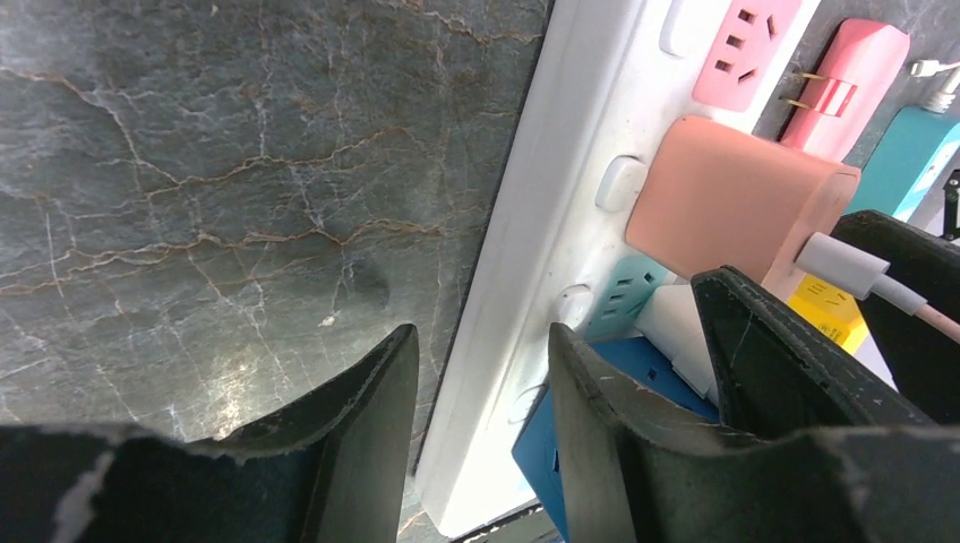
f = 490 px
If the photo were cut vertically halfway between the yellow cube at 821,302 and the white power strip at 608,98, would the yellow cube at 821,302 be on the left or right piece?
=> right
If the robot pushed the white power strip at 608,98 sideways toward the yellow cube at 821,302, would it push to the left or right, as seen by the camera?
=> right
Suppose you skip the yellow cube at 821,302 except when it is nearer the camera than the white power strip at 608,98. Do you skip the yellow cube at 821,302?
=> yes
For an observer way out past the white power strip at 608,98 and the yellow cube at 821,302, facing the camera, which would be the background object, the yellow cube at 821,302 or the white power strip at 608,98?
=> the white power strip
